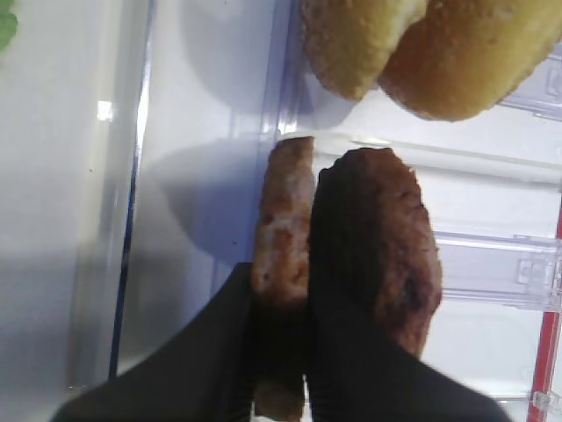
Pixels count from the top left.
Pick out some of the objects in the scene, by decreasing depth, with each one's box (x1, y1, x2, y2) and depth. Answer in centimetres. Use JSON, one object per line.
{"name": "clear plastic container", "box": [263, 0, 562, 422], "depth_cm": 22.2}
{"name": "clear plastic container", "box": [0, 0, 149, 421], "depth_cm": 17.2}
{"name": "green lettuce leaf", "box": [0, 0, 18, 51], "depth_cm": 16.4}

